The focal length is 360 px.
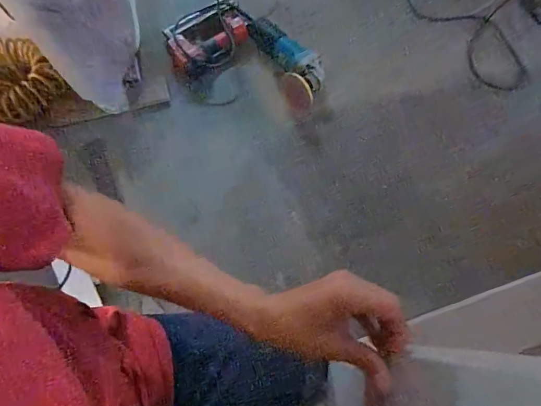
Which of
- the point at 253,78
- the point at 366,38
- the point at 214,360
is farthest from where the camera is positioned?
the point at 366,38

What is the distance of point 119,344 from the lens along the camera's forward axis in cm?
42.3

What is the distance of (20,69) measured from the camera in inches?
32.59

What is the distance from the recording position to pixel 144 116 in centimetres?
92.6

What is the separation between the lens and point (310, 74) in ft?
2.733

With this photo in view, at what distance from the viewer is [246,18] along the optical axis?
0.907 metres

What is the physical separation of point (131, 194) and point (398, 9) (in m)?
0.852

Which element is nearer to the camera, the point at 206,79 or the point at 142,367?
the point at 142,367

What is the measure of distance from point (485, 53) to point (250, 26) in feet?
2.033

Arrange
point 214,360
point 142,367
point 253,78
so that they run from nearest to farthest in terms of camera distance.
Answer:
point 142,367 < point 214,360 < point 253,78

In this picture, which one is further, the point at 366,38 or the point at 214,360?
the point at 366,38

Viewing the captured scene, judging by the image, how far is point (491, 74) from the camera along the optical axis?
94.5 centimetres

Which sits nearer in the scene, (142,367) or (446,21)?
(142,367)

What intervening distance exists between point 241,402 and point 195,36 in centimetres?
84.9

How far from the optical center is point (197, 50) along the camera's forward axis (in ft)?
2.907

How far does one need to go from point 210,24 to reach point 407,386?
89.1 cm

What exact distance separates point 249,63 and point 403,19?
1.369 feet

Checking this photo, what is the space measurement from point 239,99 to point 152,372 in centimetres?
65.1

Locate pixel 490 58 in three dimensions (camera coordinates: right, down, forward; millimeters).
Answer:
(582, -382, 948)

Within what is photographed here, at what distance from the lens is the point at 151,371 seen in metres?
0.436

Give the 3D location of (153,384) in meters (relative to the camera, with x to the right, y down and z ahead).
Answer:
(-0.141, 0.218, 0.432)

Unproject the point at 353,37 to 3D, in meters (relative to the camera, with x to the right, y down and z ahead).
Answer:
(0.220, -0.439, 0.951)

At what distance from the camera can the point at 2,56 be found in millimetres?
829
